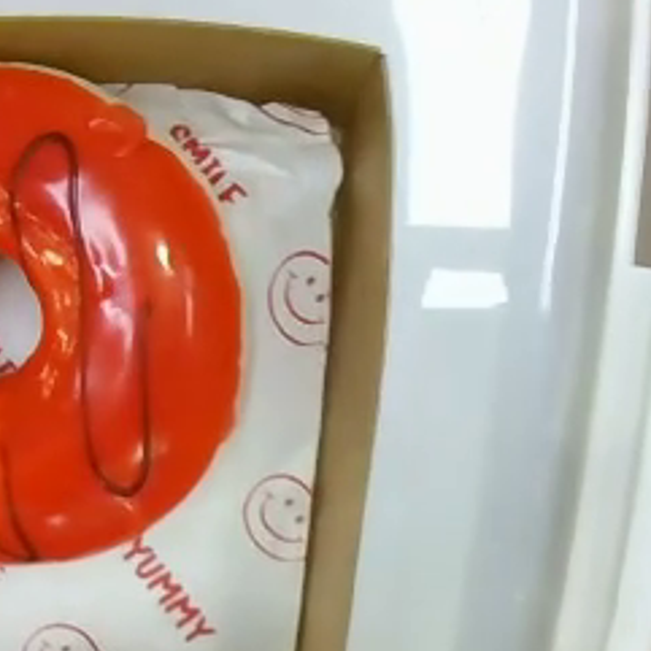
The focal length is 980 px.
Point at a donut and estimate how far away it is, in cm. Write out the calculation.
Pixel: (58, 457)
Edges: (8, 66), (8, 560)
Apparent size = 560 − 66 = 494 px
True size ≈ 8.8 cm
Depth = focal length × true size ÷ apparent size = 980 × 8.8 ÷ 494 = 17.5 cm
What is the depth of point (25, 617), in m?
0.211
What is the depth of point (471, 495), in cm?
18.9
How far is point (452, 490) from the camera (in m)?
0.189
